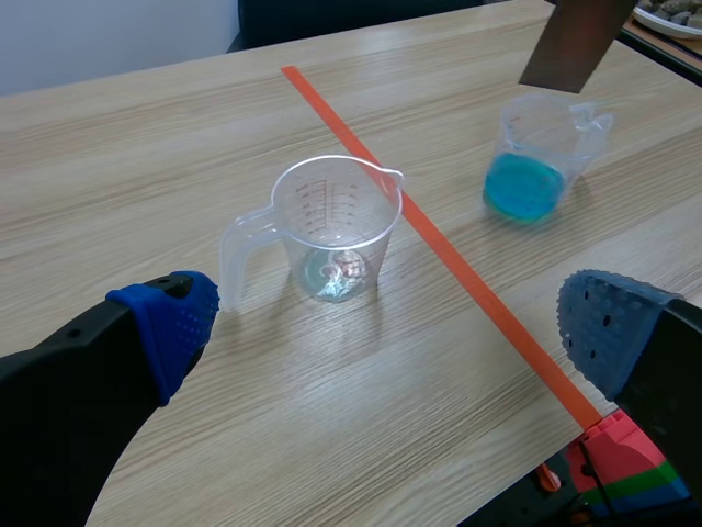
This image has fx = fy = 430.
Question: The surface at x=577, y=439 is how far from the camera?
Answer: Estimated at 0.300 m.

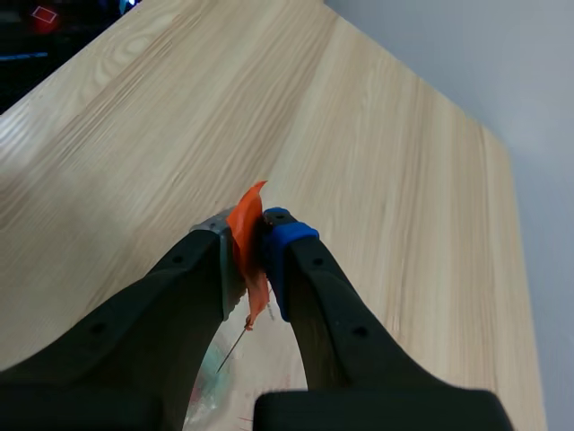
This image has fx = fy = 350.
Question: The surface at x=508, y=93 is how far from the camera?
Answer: Estimated at 0.611 m.

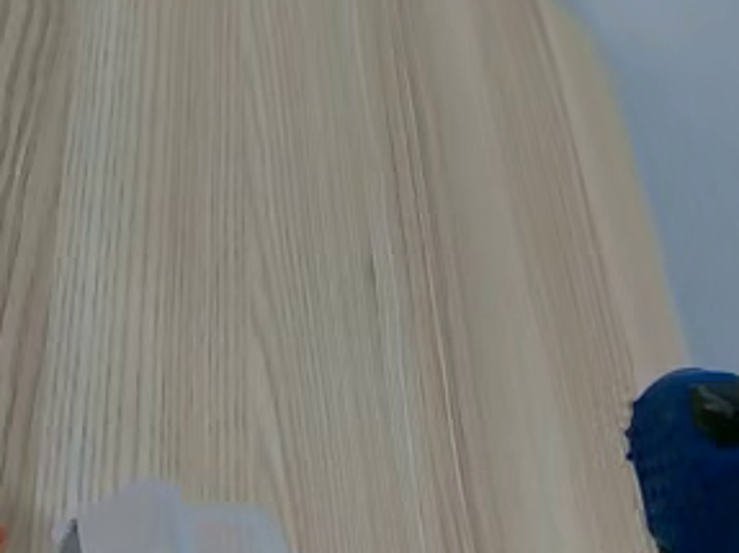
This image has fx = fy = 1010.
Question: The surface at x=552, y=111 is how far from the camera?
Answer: Estimated at 0.627 m.

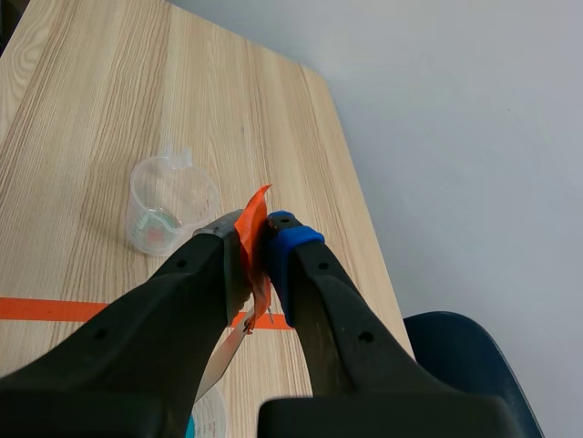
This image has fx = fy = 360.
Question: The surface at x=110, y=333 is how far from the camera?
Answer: Estimated at 0.062 m.

